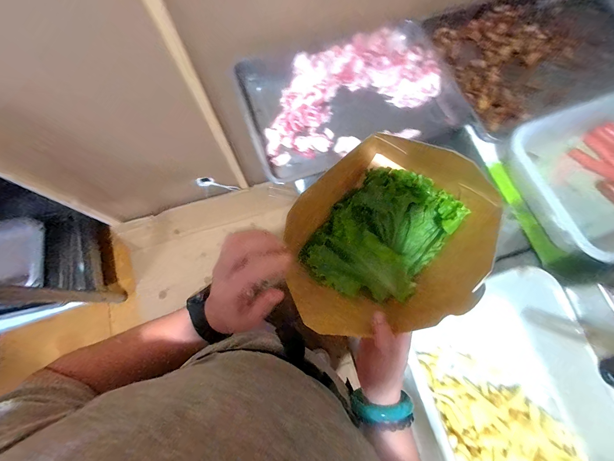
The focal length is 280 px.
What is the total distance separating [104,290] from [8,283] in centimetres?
31.8

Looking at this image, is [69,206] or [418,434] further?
[69,206]

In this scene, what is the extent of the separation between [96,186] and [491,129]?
138.5cm

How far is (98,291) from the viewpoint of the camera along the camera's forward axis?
1288 mm

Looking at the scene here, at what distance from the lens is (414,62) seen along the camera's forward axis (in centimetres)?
68.3

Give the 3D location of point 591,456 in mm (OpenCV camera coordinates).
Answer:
(470, 374, 463)

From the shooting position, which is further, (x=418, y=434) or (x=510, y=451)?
(x=418, y=434)

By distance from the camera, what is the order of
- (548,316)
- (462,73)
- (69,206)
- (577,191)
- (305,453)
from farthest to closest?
(69,206) > (462,73) > (577,191) > (548,316) > (305,453)

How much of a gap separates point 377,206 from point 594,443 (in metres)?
0.557

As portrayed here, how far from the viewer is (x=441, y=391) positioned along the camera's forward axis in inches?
19.95

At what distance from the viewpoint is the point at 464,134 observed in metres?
0.663

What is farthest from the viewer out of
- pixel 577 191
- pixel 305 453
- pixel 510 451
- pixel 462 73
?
pixel 462 73

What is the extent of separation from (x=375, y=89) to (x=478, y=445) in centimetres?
75.6

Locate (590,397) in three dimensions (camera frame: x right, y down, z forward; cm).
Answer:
(48.1, 28.3, 47.4)

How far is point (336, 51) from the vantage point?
699 mm

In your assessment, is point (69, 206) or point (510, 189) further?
point (69, 206)

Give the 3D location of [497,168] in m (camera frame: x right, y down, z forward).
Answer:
(0.436, -0.143, 0.641)

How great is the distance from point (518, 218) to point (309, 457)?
61.9 centimetres

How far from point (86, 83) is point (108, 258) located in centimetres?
75.9

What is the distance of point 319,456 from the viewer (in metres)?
0.218

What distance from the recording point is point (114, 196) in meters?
1.206

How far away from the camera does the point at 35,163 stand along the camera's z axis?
963mm

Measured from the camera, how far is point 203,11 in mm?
670
